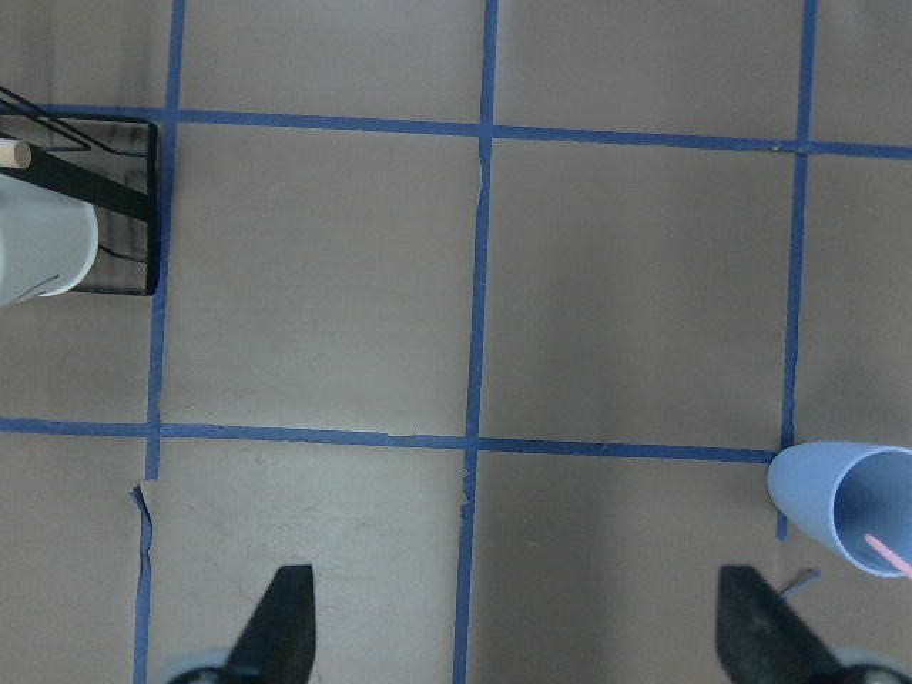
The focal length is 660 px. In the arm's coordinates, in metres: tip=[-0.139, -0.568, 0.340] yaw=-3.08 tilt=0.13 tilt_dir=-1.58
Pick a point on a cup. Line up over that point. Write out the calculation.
Cup: at (808, 480)
Where the gripper would land: (473, 428)
Error right in the picture ~ 0.222 m
Error up in the picture ~ -0.031 m
Picture right, in the arm's axes = (cos(yaw), sin(yaw)) = (cos(-3.08), sin(-3.08)) = (-0.998, -0.062)
Picture up, in the arm's axes = (-sin(yaw), cos(yaw)) = (0.062, -0.998)
Move = error right * picture right + error up * picture up = 0.222 * (-0.998, -0.062) + (-0.031) * (0.062, -0.998) = (-0.223, 0.017) m
Goal = tip + move = (-0.139, -0.568) + (-0.223, 0.017) = (-0.362, -0.551) m
Length of the move = sqrt((-0.223)**2 + 0.017**2) = 0.224 m
Lined up before the move (within 0.02 m)? 0.224 >= 0.02, so no
